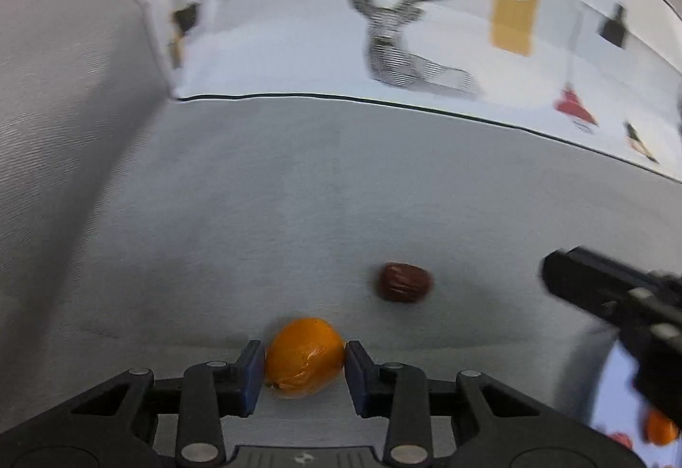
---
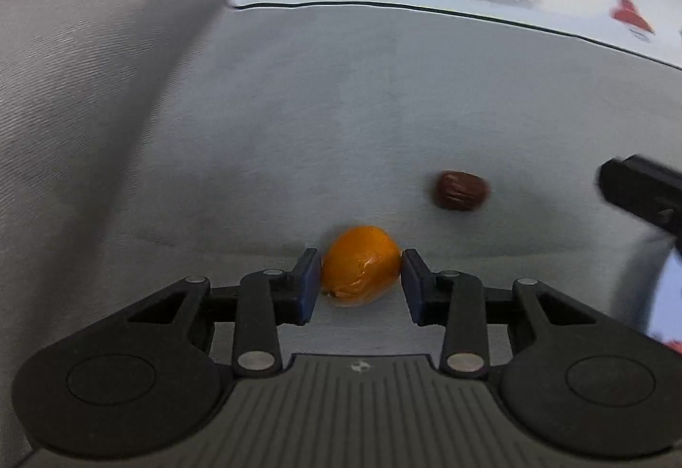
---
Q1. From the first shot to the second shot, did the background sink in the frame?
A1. no

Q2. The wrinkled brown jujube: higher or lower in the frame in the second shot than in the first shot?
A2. higher

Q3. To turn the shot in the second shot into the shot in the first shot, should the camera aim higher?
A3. yes

